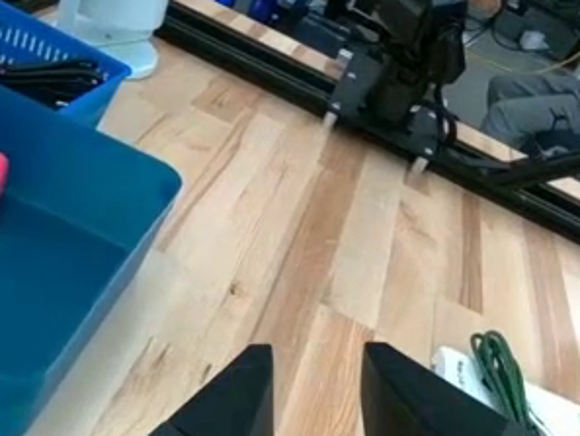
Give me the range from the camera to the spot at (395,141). about 0.681 meters
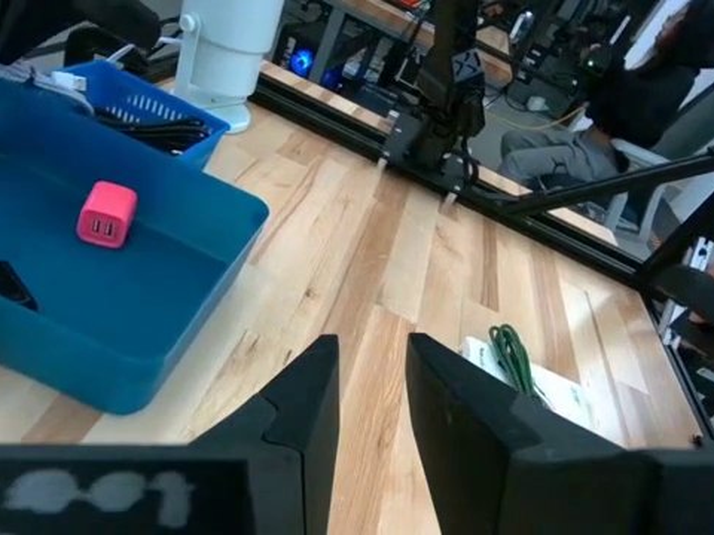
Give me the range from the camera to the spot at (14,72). about 0.362 meters
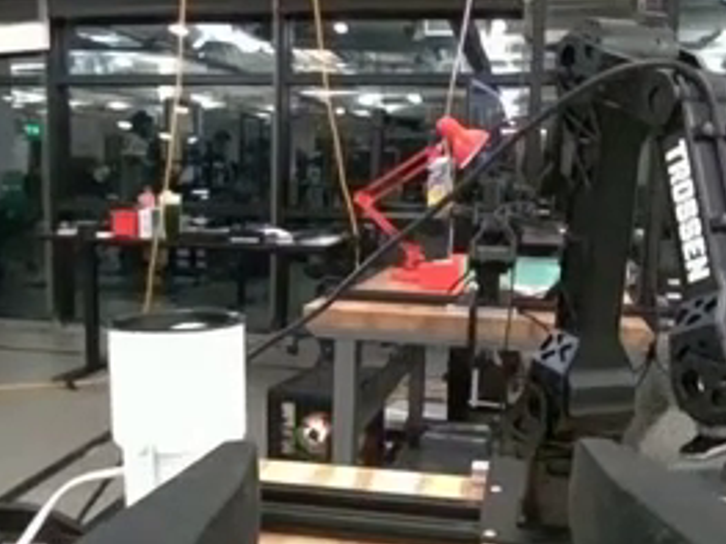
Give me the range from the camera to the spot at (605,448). about 0.102 meters
